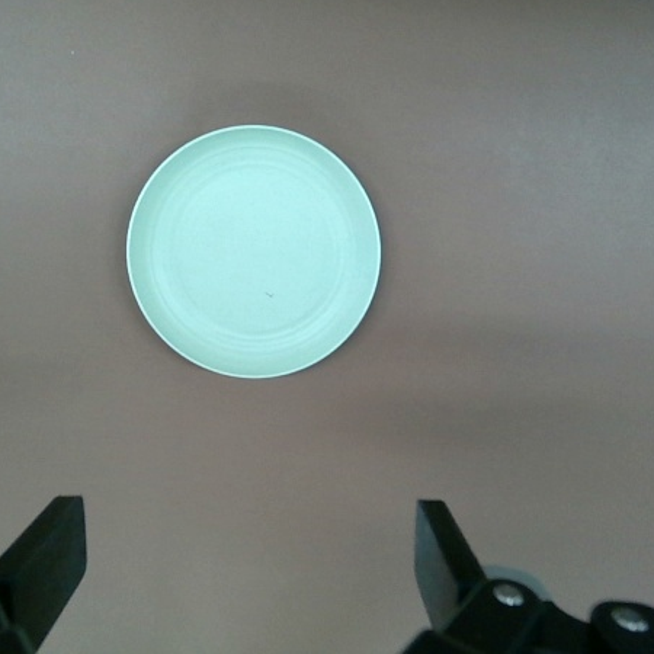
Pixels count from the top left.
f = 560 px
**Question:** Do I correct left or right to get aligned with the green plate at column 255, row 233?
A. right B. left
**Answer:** B

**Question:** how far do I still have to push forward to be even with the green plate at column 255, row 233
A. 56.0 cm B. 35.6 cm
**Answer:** B

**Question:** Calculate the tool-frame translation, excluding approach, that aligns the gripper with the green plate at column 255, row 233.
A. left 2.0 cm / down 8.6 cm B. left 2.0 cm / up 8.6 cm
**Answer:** B

